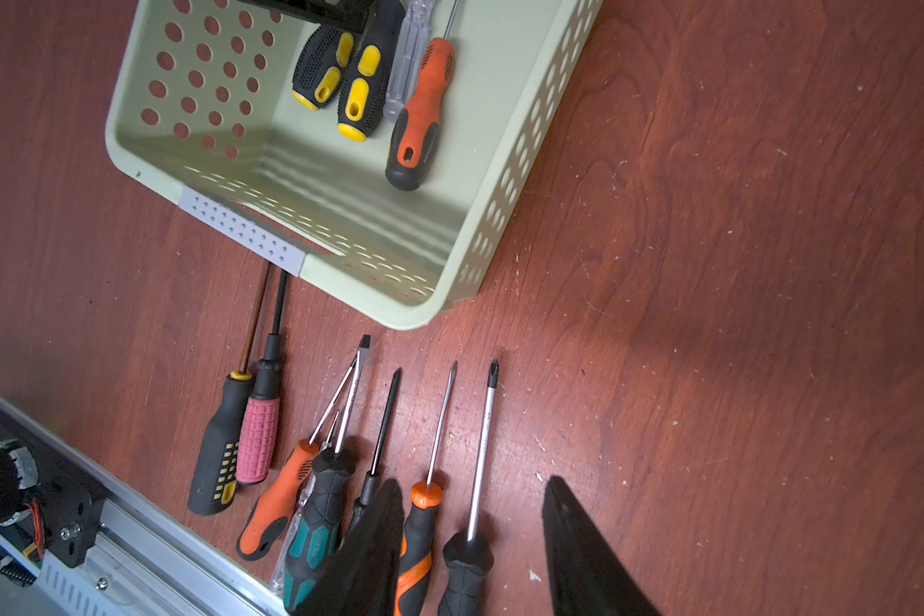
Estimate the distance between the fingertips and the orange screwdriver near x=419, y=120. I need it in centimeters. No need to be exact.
19 centimeters
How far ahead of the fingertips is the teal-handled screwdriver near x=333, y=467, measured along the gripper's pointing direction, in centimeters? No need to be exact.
9 centimeters
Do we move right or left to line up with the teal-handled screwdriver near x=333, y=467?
left
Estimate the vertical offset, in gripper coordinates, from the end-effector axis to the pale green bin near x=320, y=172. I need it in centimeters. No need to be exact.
6 centimeters up
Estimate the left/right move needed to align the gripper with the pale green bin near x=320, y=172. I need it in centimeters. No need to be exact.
11 centimeters to the left
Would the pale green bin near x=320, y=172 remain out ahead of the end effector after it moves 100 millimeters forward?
yep
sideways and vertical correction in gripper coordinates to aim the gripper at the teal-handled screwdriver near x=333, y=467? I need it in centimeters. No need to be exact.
10 centimeters to the left / 10 centimeters down
